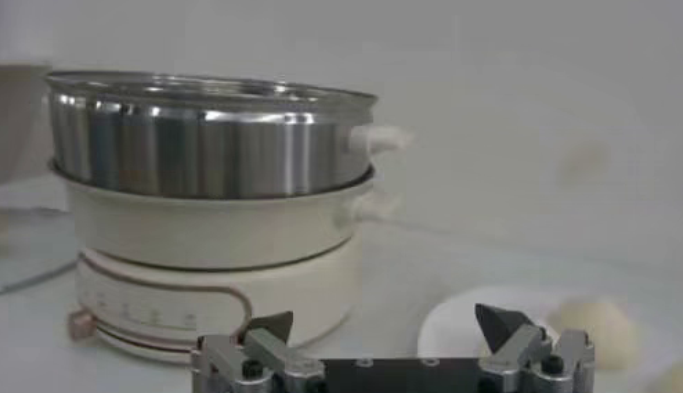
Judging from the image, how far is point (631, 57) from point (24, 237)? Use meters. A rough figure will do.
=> around 0.83 m
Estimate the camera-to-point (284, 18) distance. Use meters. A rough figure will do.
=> around 0.77 m
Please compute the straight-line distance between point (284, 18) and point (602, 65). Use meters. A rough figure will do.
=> around 0.50 m
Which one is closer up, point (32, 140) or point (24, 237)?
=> point (24, 237)
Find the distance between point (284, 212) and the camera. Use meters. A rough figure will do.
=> around 0.36 m
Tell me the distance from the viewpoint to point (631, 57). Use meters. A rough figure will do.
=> around 0.60 m
